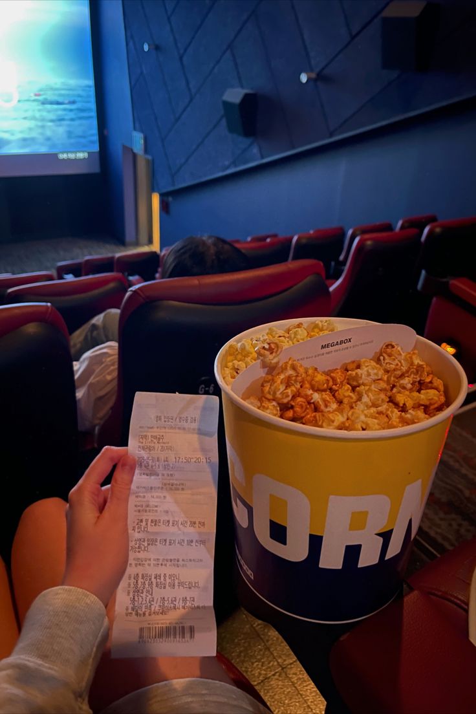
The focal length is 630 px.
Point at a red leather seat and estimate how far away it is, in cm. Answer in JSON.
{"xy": [193, 346], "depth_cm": 112.5}
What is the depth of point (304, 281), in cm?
127.0
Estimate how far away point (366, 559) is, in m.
0.748
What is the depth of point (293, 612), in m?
0.805
